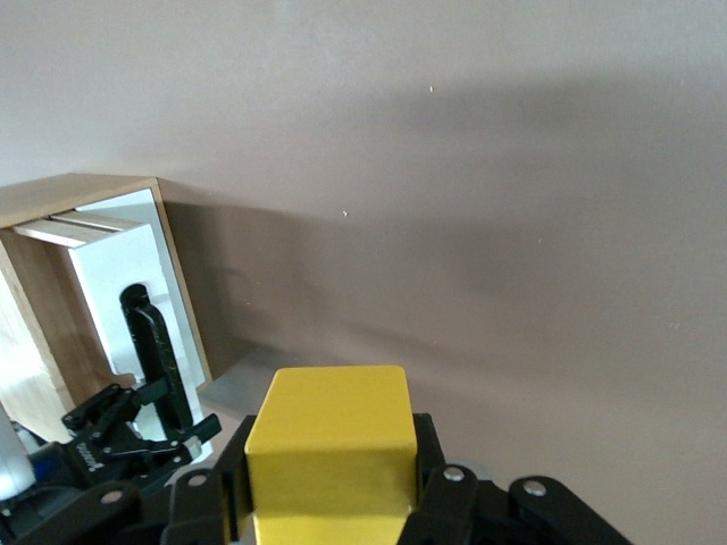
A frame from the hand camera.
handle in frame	1
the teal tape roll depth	can't see any teal tape roll
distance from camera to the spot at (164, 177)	59.5 cm
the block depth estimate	12.9 cm
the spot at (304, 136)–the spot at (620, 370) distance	36.4 cm
